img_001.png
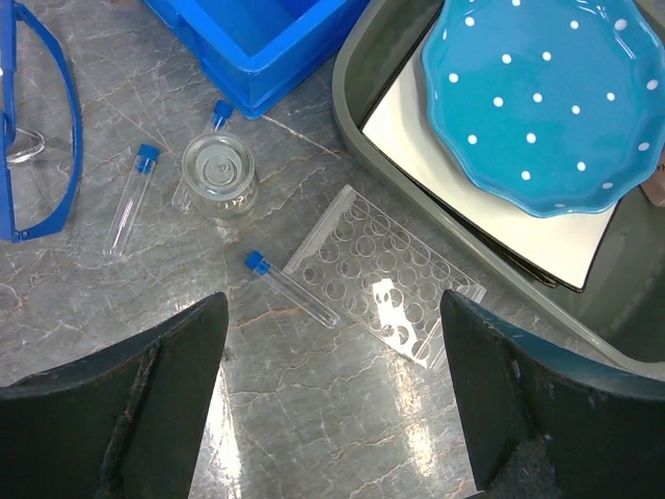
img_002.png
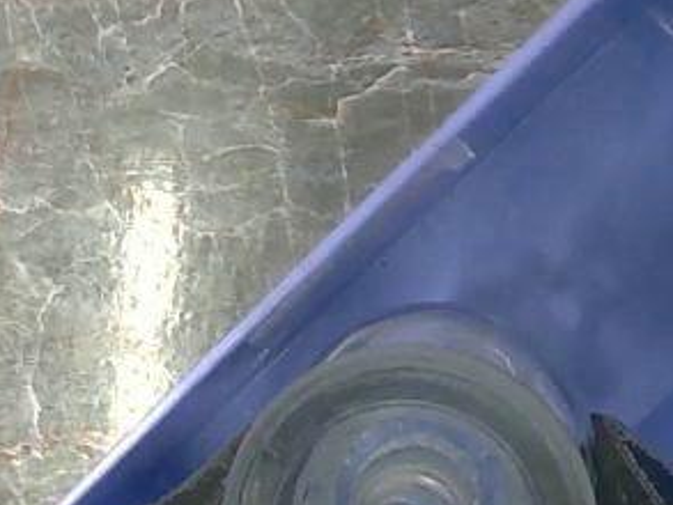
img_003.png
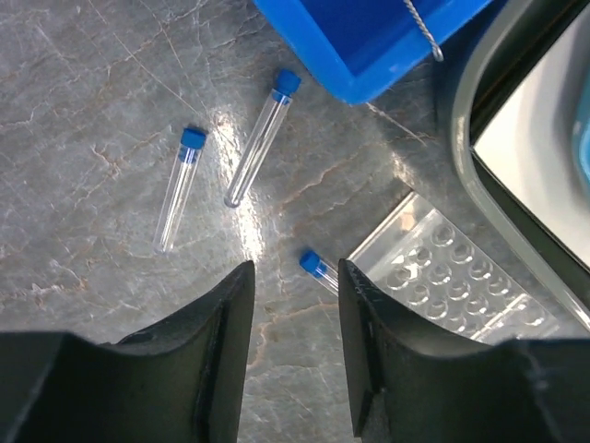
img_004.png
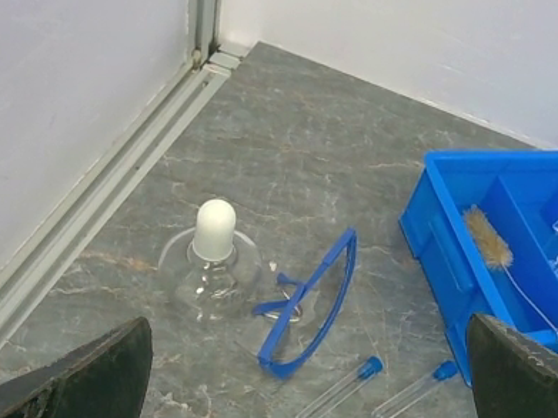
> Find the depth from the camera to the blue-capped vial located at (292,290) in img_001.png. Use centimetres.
30.6 centimeters
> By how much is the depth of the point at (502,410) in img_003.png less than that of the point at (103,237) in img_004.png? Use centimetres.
45.6 centimeters
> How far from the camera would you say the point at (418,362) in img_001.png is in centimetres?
32.6 centimeters
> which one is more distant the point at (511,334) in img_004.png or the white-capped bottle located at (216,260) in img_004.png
the white-capped bottle located at (216,260) in img_004.png
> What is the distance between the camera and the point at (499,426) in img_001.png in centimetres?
9.6 centimeters
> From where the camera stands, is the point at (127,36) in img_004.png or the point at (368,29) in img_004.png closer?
the point at (127,36) in img_004.png
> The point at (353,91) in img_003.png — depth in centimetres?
13.3 centimeters
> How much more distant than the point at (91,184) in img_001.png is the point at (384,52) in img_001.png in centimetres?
4.5 centimeters
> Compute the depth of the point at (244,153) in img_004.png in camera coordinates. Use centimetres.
59.0 centimeters
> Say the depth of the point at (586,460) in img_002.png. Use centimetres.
12.8 centimeters
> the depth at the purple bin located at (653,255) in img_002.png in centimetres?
19.1 centimeters
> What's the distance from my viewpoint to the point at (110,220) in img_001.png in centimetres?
29.1 centimeters
